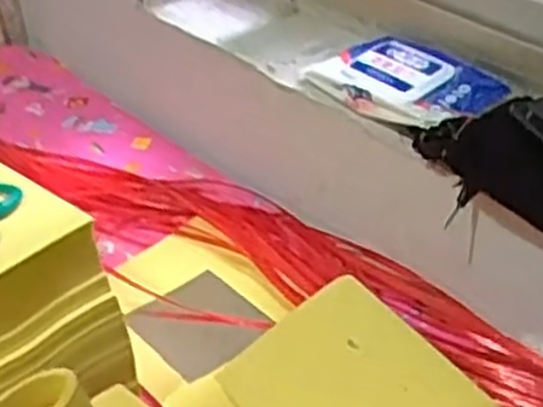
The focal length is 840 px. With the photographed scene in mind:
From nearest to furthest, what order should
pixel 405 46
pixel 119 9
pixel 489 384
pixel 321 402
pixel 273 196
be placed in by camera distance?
pixel 321 402 → pixel 489 384 → pixel 405 46 → pixel 273 196 → pixel 119 9

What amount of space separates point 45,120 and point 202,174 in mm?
231

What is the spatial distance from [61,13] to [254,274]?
1.844 feet

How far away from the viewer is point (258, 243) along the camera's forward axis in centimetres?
75.6

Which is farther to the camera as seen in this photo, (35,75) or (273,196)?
(35,75)

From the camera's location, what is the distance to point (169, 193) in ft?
2.666

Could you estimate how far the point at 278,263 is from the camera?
738 mm

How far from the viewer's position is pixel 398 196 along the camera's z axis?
0.682 m

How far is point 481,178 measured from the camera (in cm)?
56.0

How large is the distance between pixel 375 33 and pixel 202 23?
200 millimetres

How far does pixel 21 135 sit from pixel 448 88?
1.673 ft

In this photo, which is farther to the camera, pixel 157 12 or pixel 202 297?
pixel 157 12

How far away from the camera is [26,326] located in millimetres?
523

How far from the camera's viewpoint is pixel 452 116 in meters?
0.632

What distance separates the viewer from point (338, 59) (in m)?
0.732

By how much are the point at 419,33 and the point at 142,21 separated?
1.149 feet

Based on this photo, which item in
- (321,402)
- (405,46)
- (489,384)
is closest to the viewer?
(321,402)

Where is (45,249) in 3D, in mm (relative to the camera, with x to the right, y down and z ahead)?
(-131, 27, 513)

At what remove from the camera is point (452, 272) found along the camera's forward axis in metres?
0.647

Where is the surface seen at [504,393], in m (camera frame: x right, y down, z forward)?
(0.165, 0.134, 0.573)

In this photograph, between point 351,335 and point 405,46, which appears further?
point 405,46

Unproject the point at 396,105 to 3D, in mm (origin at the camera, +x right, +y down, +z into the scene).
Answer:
(99, -77, 660)

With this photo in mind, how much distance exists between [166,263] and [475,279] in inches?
11.03
